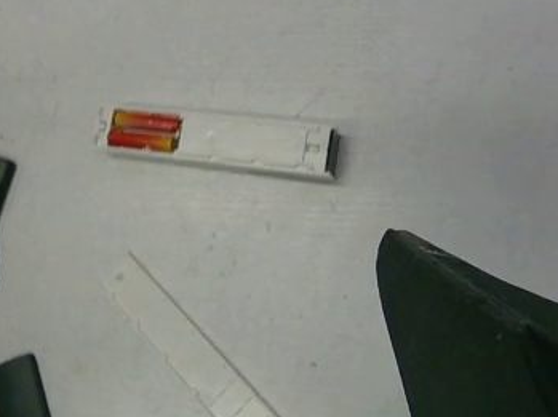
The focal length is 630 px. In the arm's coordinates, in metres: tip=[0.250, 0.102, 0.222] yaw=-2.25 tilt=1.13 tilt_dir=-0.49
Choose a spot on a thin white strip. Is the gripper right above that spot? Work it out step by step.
Thin white strip: at (162, 323)
Spot straight below the gripper: (333, 279)
Offset right in the image ≈ -0.102 m
Offset up in the image ≈ -0.026 m
Image right, in the arm's axes = (cos(yaw), sin(yaw)) = (cos(-2.25), sin(-2.25)) = (-0.628, -0.778)
Image up, in the arm's axes = (-sin(yaw), cos(yaw)) = (0.778, -0.628)
Move = offset right × image right + offset up × image up = -0.102 × (-0.628, -0.778) + (-0.026) × (0.778, -0.628) = (0.044, 0.096) m
Goal = tip + move = (0.250, 0.102) + (0.044, 0.096) = (0.294, 0.198) m
Length of the move = √(0.044² + 0.096²) = 0.106 m
Lined up (within 0.02 m)? 0.106 ≥ 0.02, so no
